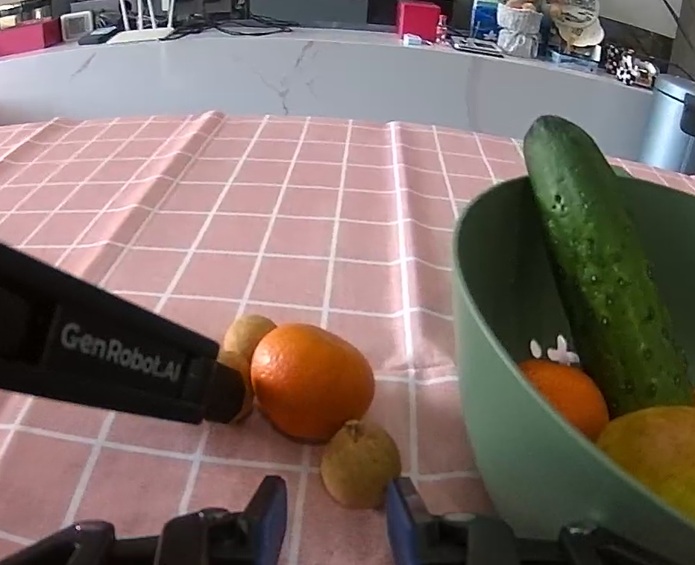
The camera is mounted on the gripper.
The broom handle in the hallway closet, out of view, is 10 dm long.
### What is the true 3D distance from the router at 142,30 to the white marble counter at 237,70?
40 cm

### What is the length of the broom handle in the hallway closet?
10 dm

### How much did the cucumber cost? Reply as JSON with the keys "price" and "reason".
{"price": null, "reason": "The photo doesn't show what the cucumber cost."}

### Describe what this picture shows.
Gripper jaws reach toward an orange fruit and some small brown round items on a pink checked tablecloth, beside a green bowl holding a cucumber and more fruit.

